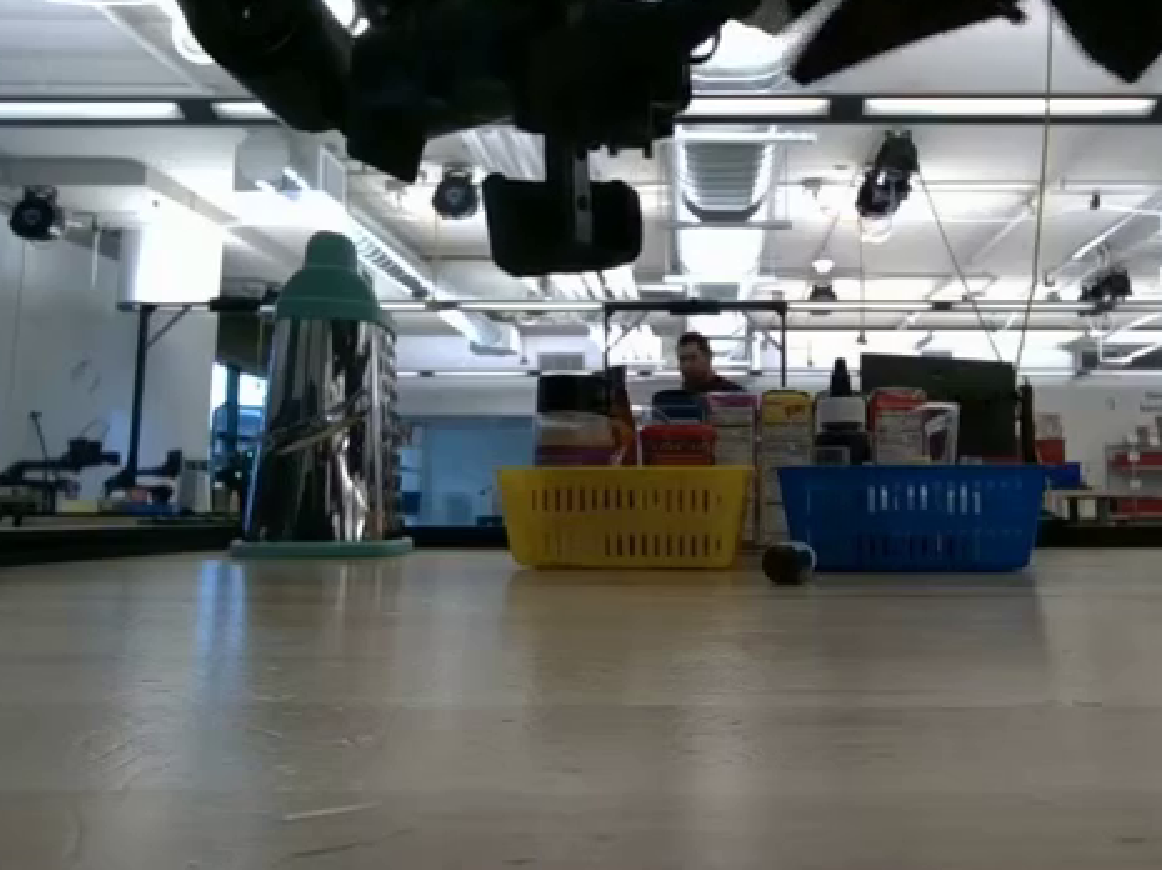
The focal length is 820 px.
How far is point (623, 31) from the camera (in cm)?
27.9
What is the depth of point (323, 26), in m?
0.364
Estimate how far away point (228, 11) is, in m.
0.349
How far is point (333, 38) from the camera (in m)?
0.374
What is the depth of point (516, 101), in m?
0.309
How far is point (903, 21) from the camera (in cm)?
28.0
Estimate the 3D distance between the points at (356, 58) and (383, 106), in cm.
2.4
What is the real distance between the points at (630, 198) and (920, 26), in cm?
13.0
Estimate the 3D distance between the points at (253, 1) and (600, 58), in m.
0.179
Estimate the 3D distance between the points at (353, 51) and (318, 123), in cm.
5.0
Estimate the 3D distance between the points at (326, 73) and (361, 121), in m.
0.026
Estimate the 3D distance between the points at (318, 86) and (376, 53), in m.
0.042
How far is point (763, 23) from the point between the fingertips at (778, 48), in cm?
1.4
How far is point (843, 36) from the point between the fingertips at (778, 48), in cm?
3.2
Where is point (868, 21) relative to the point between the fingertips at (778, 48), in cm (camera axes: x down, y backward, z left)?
0.4, 3.0, -2.8
